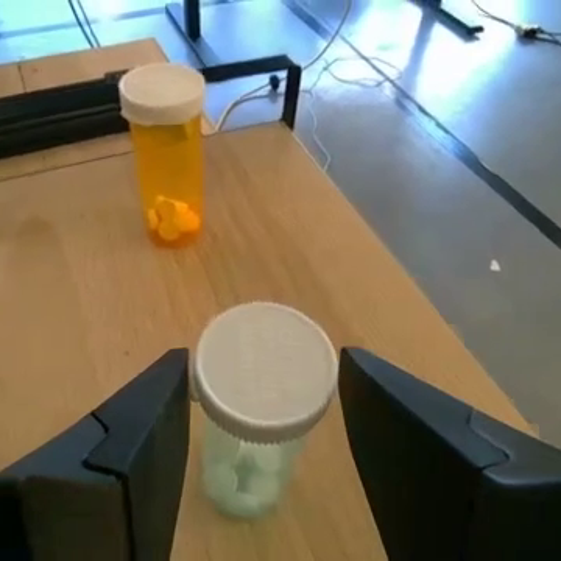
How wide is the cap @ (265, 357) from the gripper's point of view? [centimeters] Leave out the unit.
2.5
